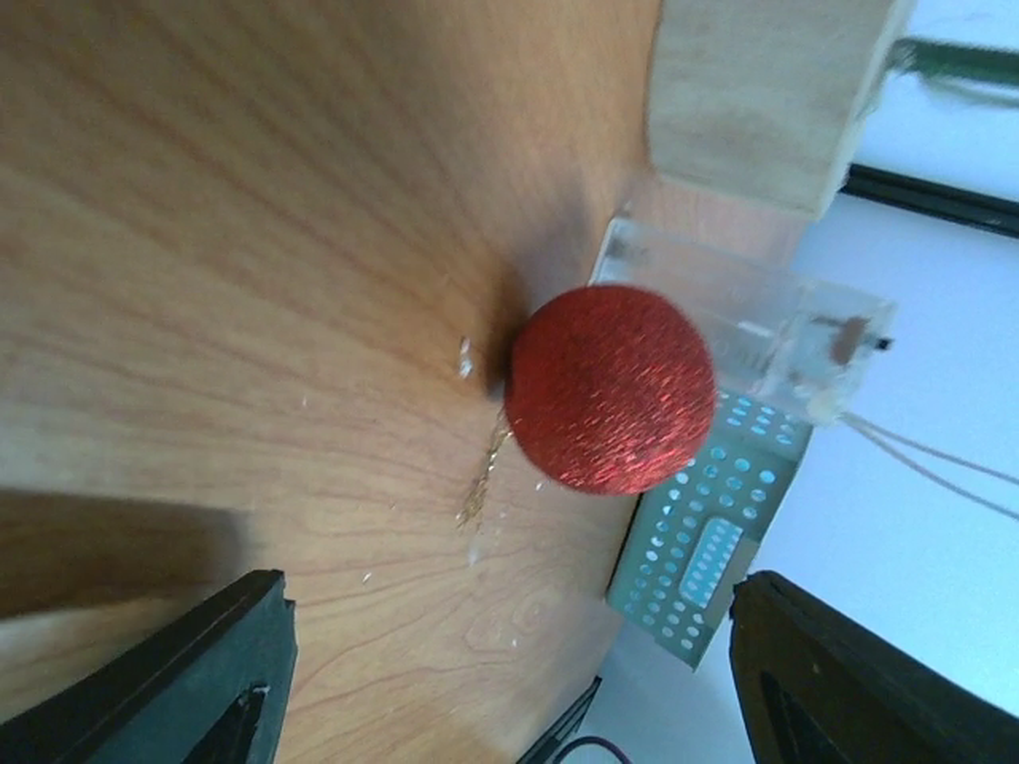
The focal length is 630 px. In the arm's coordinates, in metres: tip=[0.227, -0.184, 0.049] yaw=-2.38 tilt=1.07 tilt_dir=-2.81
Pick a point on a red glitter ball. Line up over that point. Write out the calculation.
Red glitter ball: at (610, 390)
Spot straight below the gripper: (323, 501)
Error right in the picture ~ 0.049 m
Error up in the picture ~ 0.001 m
Picture right, in the arm's axes = (cos(yaw), sin(yaw)) = (cos(-2.38), sin(-2.38)) = (-0.724, -0.690)
Picture up, in the arm's axes = (-sin(yaw), cos(yaw)) = (0.690, -0.724)
Move = error right * picture right + error up * picture up = 0.049 * (-0.724, -0.690) + 0.001 * (0.690, -0.724) = (-0.035, -0.035) m
Target = tip + move = (0.227, -0.184) + (-0.035, -0.035) = (0.192, -0.219) m
Distance to move = sqrt((-0.035)**2 + (-0.035)**2) = 0.049 m
Lined up already (within 0.02 m)? 0.049 >= 0.02, so no
